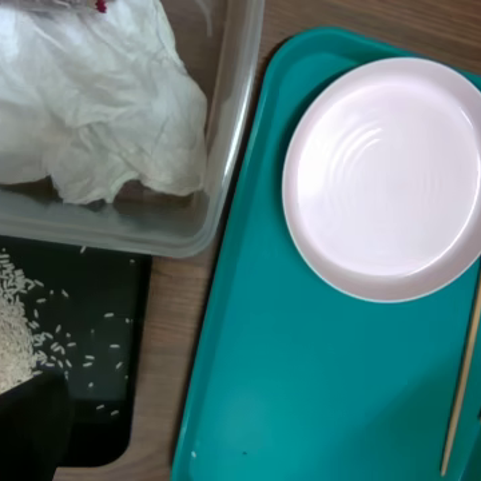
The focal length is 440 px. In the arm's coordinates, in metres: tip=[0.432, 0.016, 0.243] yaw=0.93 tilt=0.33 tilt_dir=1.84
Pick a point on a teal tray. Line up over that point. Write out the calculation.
Teal tray: pixel (325, 381)
Spot straight below the gripper: (212, 224)
Error right in the image: about 0.094 m
Error up in the image: about -0.142 m
Image right, in the arm's axes = (cos(yaw), sin(yaw)) = (cos(0.93), sin(0.93)) = (0.598, 0.802)
Image up, in the arm's axes = (-sin(yaw), cos(yaw)) = (-0.802, 0.598)
Move = error right * image right + error up * image up = 0.094 * (0.598, 0.802) + (-0.142) * (-0.802, 0.598) = (0.170, -0.010) m
Goal = tip + move = (0.432, 0.016) + (0.170, -0.010) = (0.602, 0.006) m
Distance to move = sqrt(0.170^2 + (-0.010)^2) = 0.170 m
Lined up before moving (within 0.02 m)? 0.170 >= 0.02, so no
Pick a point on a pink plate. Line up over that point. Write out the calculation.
Pink plate: pixel (396, 173)
Spot straight below the gripper: (212, 224)
Error right in the image: about 0.144 m
Error up in the image: about 0.039 m
Image right, in the arm's axes = (cos(yaw), sin(yaw)) = (cos(0.93), sin(0.93)) = (0.598, 0.802)
Image up, in the arm's axes = (-sin(yaw), cos(yaw)) = (-0.802, 0.598)
Move = error right * image right + error up * image up = 0.144 * (0.598, 0.802) + 0.039 * (-0.802, 0.598) = (0.055, 0.139) m
Goal = tip + move = (0.432, 0.016) + (0.055, 0.139) = (0.487, 0.155) m
Distance to move = sqrt(0.055^2 + 0.139^2) = 0.149 m
Lined up before moving (within 0.02 m)? 0.149 >= 0.02, so no
